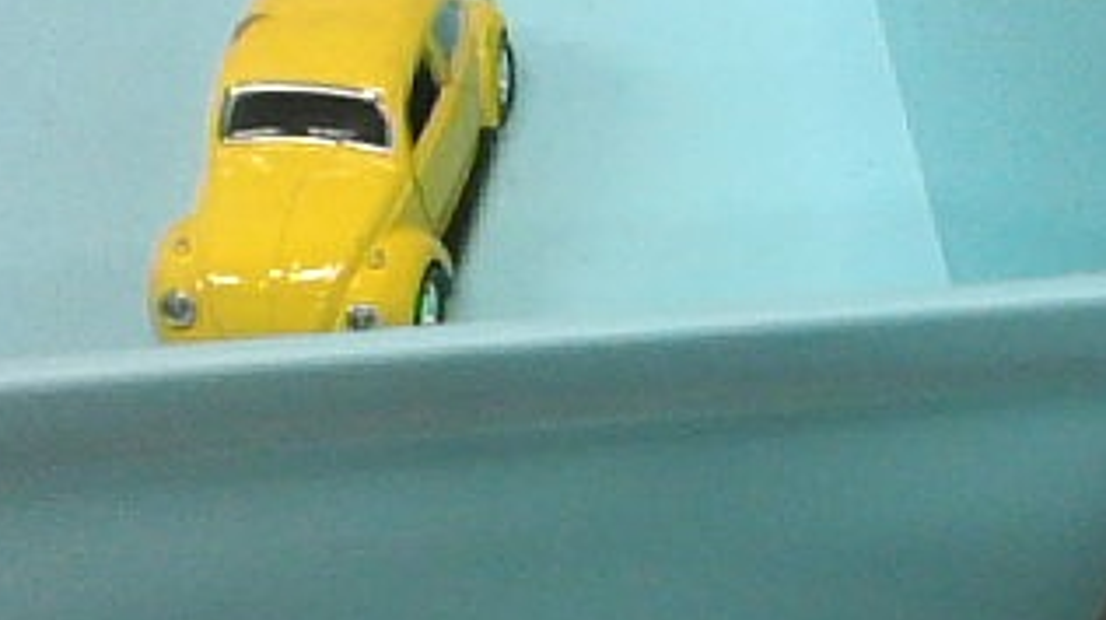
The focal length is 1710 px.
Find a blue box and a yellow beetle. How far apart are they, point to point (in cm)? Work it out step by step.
Blue box: at (873, 232), depth ≈ 33.1 cm
Yellow beetle: at (369, 75), depth ≈ 29.8 cm
Offset across the image ≈ 9.2 cm
Depth offset = 33.1 − 29.8 = 3.3 cm
Total distance = √(offset across the image² + depth offset²) = √(9.2² + 3.3²) = 9.8 cm
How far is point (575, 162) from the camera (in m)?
0.344
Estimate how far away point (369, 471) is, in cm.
18.2
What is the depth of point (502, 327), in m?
0.171
